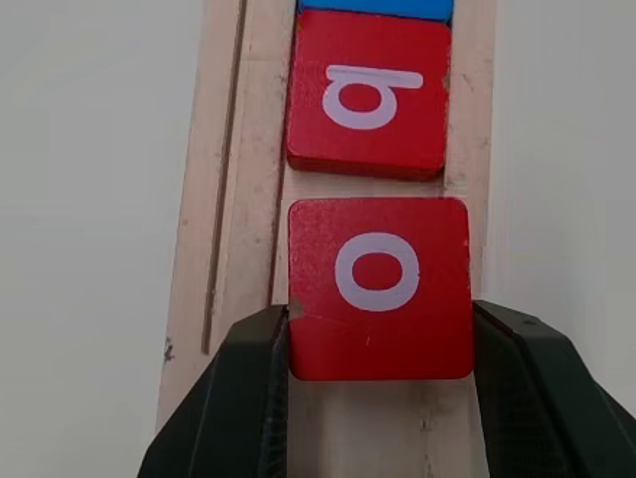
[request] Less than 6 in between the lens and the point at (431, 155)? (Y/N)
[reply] Y
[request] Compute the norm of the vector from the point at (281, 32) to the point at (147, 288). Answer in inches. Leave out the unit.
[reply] 2
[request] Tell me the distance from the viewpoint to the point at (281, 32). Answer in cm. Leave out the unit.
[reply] 12
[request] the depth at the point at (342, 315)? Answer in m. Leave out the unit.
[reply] 0.09
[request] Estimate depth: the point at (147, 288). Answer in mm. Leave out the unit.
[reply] 111
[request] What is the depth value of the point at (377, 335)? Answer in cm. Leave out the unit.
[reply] 9
